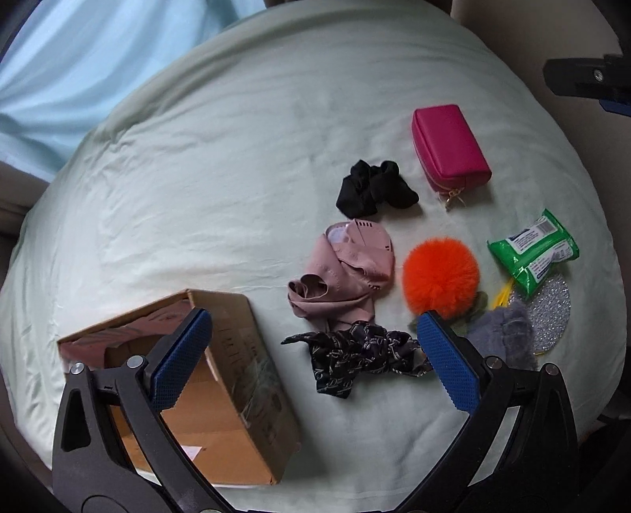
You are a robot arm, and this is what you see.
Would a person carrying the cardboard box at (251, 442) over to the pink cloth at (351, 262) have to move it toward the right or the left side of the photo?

right

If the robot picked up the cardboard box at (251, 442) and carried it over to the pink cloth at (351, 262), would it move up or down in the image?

up

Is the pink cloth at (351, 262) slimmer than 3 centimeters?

no

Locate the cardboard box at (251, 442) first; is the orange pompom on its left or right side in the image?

right

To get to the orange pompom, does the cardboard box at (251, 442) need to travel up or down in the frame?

up

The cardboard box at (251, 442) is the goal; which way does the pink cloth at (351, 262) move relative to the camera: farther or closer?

closer

